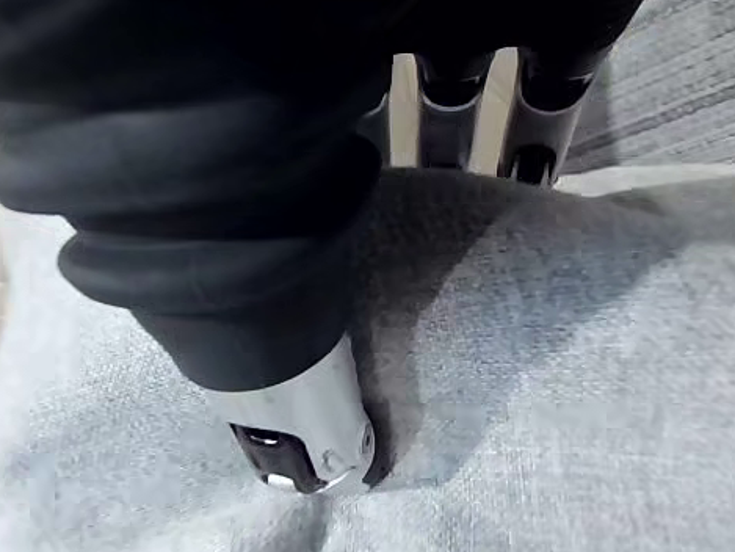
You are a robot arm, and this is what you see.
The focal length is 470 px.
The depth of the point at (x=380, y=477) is 10.0 cm.
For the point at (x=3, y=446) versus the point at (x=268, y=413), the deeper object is the point at (x=3, y=446).
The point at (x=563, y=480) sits 9.0 cm from the camera.
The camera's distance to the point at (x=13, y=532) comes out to 9.9 cm.
